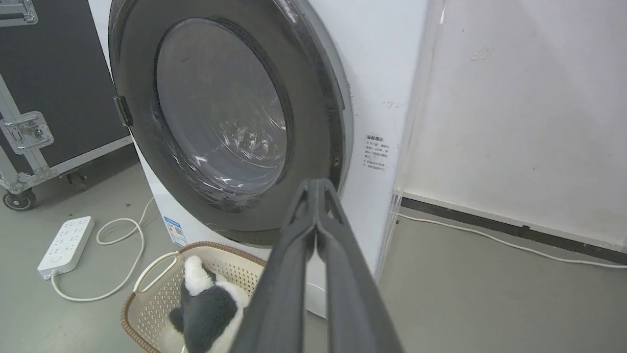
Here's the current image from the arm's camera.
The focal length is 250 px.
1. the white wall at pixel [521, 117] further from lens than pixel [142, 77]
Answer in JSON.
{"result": true}
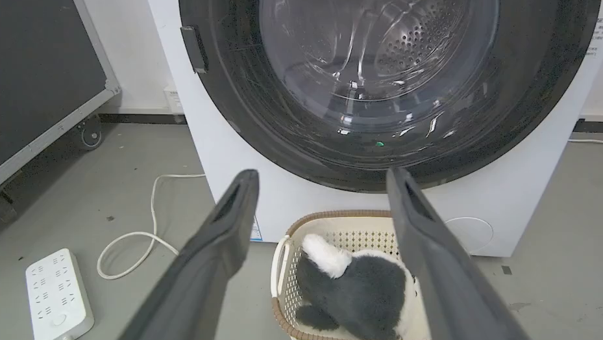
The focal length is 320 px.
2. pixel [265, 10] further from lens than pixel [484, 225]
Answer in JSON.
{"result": false}
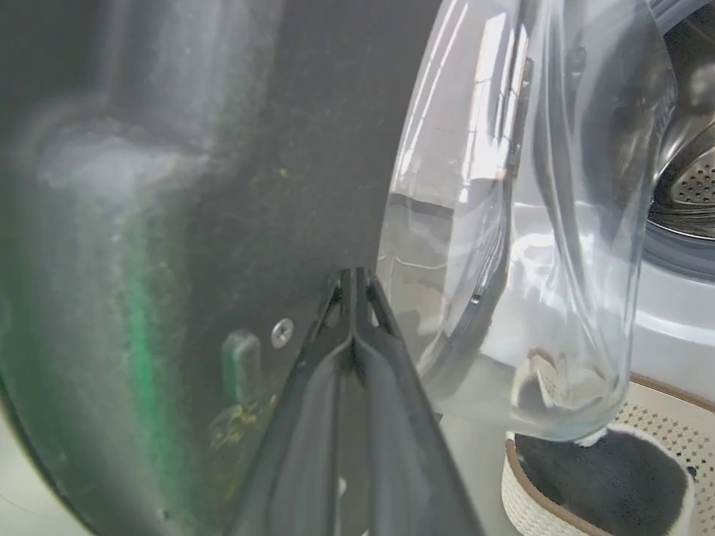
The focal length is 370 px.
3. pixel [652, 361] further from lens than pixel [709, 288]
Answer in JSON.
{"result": true}
